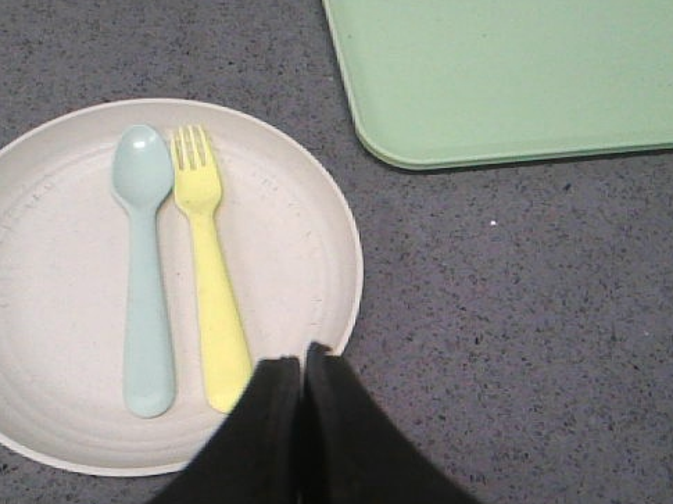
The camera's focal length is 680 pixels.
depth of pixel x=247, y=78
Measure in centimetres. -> Approximately 41.8 cm.
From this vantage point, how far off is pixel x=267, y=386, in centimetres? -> Looks like 10.7 cm.
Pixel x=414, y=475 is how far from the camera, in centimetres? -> That's 8.0 cm.
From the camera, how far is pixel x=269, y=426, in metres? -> Depth: 0.093 m.
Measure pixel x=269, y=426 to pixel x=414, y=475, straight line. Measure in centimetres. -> Around 2.2 cm.
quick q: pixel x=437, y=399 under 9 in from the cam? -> no
